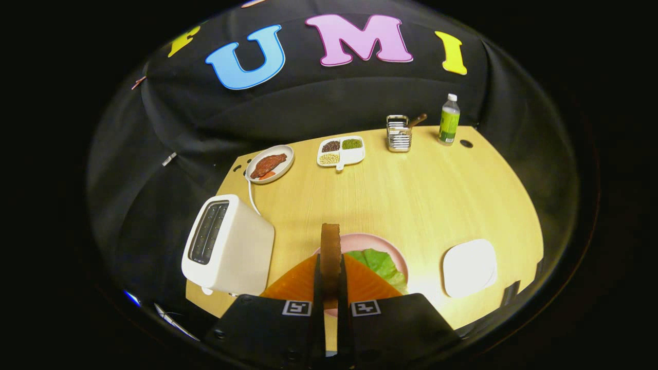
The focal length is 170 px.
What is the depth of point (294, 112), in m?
0.59
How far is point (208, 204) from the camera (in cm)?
28.7
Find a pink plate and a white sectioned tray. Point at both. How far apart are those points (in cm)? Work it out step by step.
Pink plate: at (360, 240), depth: about 32.7 cm
White sectioned tray: at (350, 155), depth: about 52.2 cm
Gap across the image: about 24.5 cm
Depth gap = 52.2 - 32.7 = 19.5 cm
Straight-line distance = sqrt(gap across the image^2 + depth gap^2) = sqrt(24.5^2 + 19.5^2) = 31.3 cm
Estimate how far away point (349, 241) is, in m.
0.33
